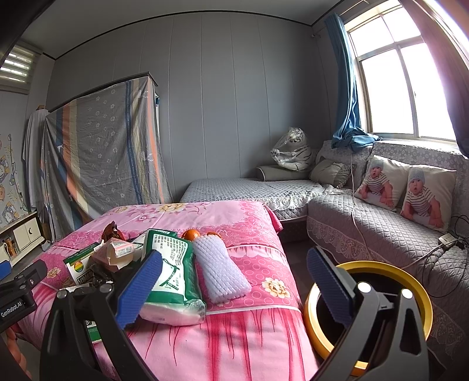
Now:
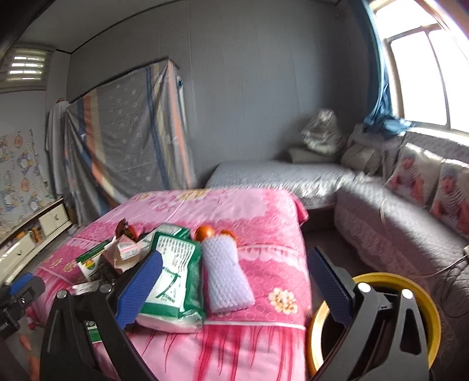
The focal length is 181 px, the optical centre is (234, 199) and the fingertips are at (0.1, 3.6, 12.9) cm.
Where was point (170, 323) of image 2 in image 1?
[175, 312]
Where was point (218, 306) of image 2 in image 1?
[218, 294]
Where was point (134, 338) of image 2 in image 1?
[135, 337]
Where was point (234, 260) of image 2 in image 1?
[225, 255]
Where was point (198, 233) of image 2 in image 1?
[185, 235]
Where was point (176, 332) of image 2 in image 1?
[180, 324]
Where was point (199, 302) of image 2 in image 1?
[197, 294]
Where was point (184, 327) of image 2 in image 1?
[189, 316]
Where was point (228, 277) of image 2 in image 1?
[223, 269]
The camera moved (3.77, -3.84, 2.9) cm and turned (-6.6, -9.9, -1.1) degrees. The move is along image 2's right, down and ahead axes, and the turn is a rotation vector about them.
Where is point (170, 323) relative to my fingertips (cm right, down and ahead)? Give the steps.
Same point in image 1: (175, 312)
Lens distortion: too large to triangulate
Depth ≈ 16.7 cm
Right of the camera ≈ -7.7 cm
Down from the camera ≈ 14.8 cm
From the fingertips = (right, down, depth) - fingertips = (-7.7, 14.8, 16.7) - (0.1, 3.6, 12.9) = (-7.8, 11.2, 3.8) cm
Would closing now pinch that exact spot? no
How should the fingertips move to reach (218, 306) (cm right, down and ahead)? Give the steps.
Same point in image 1: (218, 294)
Lens distortion: too large to triangulate
Depth ≈ 21.3 cm
Right of the camera ≈ -2.1 cm
Down from the camera ≈ 14.4 cm
From the fingertips = (right, down, depth) - fingertips = (-2.1, 14.4, 21.3) - (0.1, 3.6, 12.9) = (-2.2, 10.8, 8.4) cm
Would closing now pinch that exact spot? no
